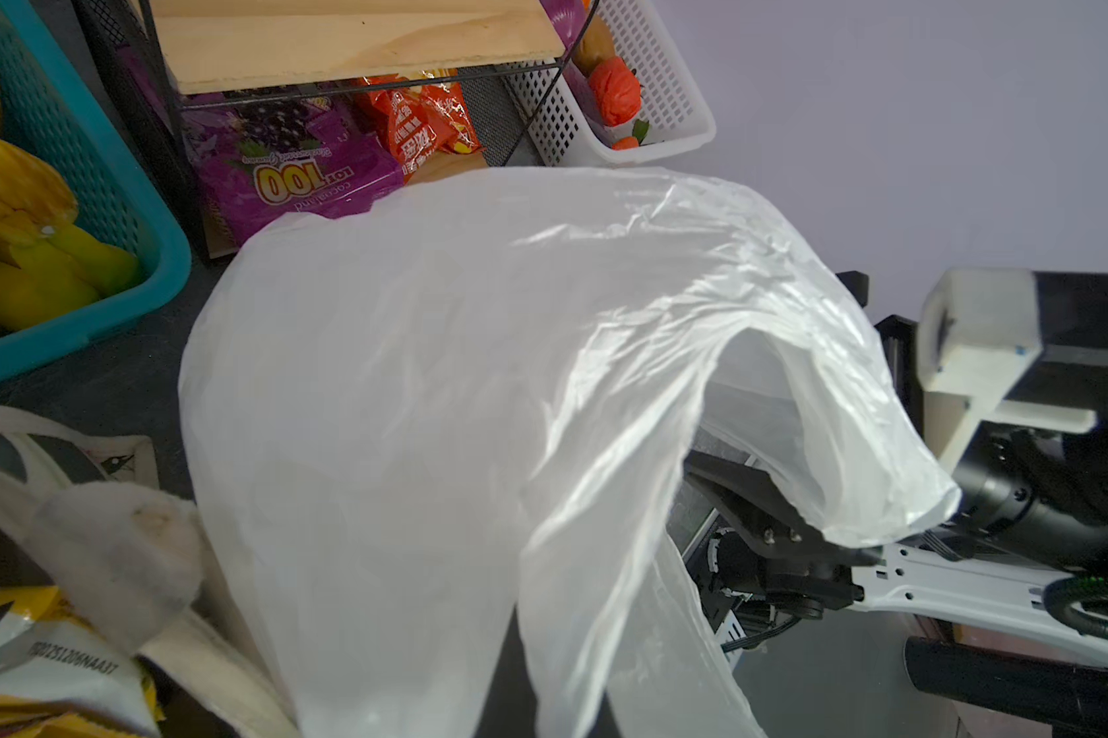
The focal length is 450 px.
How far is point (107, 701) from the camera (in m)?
0.135
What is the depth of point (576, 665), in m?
0.069
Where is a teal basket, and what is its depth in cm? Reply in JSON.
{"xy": [56, 122], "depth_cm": 26.4}
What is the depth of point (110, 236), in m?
0.295
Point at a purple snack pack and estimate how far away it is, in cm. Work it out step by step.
Pixel: (280, 158)
Edges: (200, 182), (371, 134)
Span in pixels = √((371 − 200)² + (182 − 134)²) = 178 px
Actual span ≈ 13.3 cm
Distance from the camera = focal length × actual span ÷ span in pixels = 450 × 13.3 ÷ 178 = 33.6 cm
